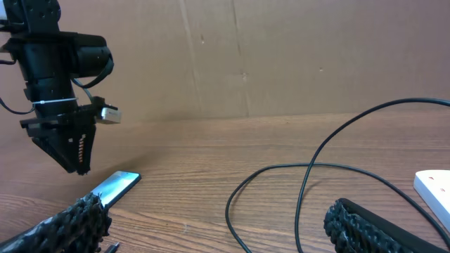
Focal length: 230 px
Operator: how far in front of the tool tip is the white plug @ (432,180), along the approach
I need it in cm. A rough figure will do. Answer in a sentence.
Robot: In the gripper's forward direction, the gap from the tips to the white plug @ (432,180) measures 17 centimetres.
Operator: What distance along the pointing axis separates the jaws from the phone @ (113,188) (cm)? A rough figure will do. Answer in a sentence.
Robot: The phone @ (113,188) lies ahead of the gripper tips, along the gripper axis, by 27 centimetres.
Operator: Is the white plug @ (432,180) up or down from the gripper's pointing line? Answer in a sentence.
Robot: To aim directly at the white plug @ (432,180), the end effector must shift, in its own frame, down.
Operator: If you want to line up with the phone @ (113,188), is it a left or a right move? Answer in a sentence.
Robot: To grasp the phone @ (113,188), the jaws have to slide left.
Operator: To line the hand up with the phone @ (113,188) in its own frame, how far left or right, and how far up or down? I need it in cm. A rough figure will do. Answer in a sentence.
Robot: The sideways and vertical offset from the gripper's axis to the phone @ (113,188) is 21 centimetres left and 22 centimetres down.
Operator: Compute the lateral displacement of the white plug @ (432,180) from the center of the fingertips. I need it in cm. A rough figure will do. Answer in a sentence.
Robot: Seen from the wrist camera, the white plug @ (432,180) is offset from the fingertips by 27 centimetres right.
